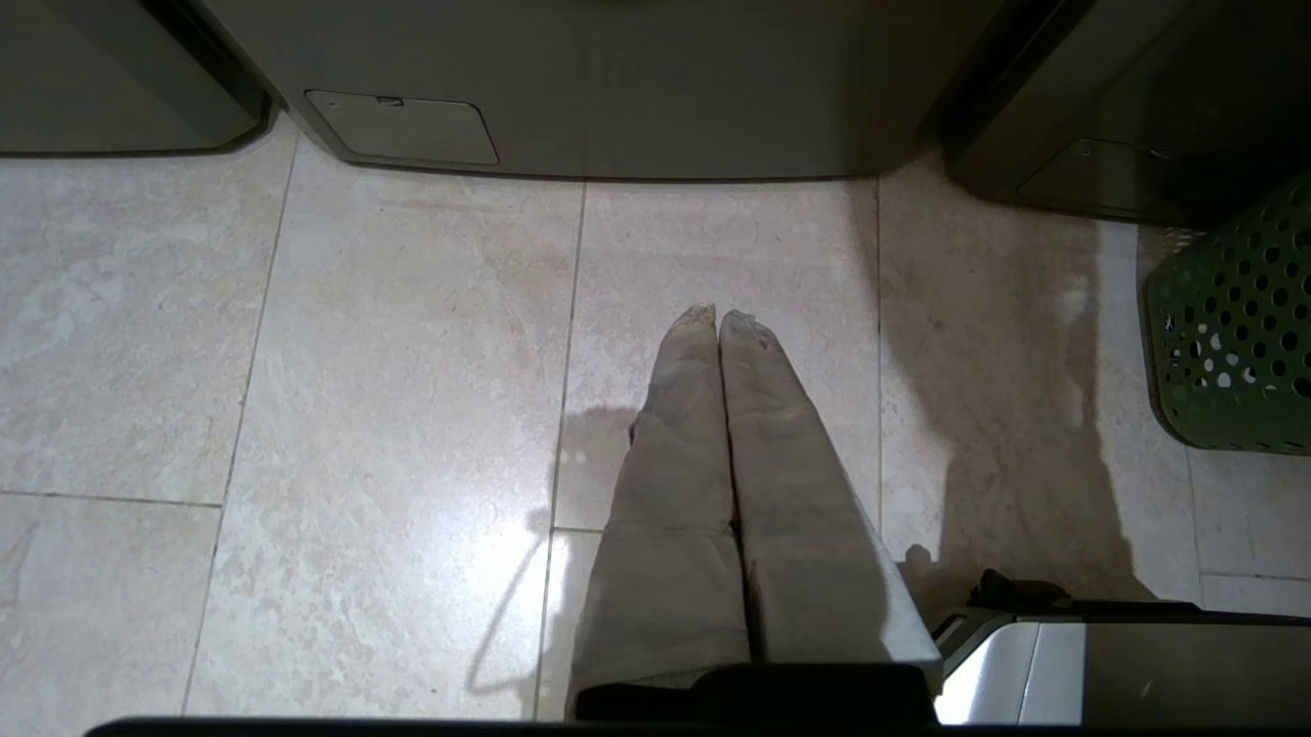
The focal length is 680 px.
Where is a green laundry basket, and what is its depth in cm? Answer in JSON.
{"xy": [1231, 285], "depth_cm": 59.3}
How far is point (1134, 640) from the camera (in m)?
0.421
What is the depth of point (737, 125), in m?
0.633
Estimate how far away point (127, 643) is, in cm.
65.7
